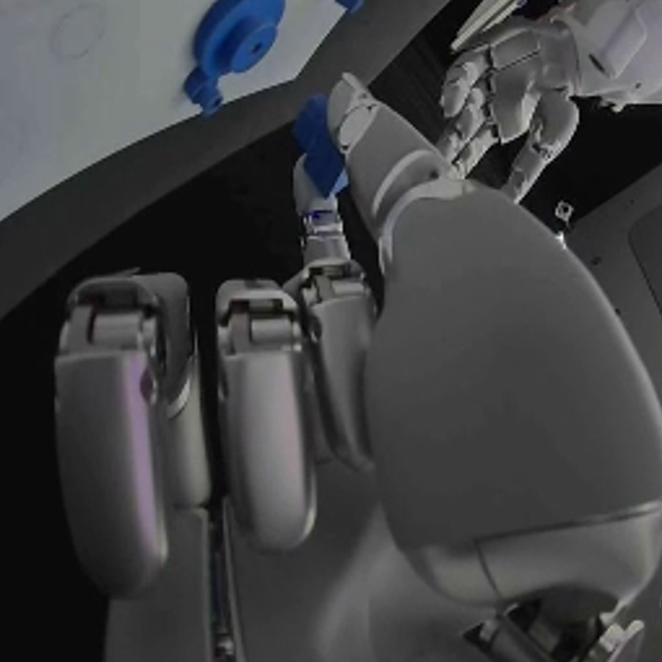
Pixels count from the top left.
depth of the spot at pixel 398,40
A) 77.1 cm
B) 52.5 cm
B
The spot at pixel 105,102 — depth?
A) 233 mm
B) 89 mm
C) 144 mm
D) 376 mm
C
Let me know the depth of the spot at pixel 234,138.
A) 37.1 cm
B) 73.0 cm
A
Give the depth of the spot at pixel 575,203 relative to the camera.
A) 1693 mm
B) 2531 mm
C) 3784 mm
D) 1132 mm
B
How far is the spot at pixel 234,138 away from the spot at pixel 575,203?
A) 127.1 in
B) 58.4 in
A
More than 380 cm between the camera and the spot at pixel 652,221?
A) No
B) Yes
A
